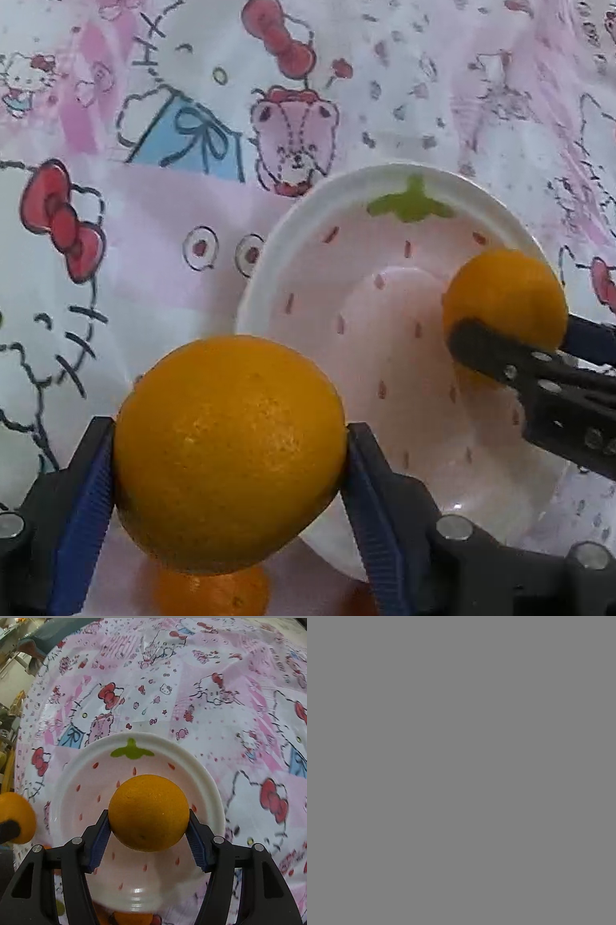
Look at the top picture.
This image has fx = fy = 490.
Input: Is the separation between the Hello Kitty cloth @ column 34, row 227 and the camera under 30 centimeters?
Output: yes
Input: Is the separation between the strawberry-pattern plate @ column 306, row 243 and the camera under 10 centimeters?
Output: no
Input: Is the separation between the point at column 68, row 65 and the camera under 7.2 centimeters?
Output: no
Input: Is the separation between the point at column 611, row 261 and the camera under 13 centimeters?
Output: no
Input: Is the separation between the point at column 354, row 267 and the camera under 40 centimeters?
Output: yes
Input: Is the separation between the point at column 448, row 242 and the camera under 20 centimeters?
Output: no
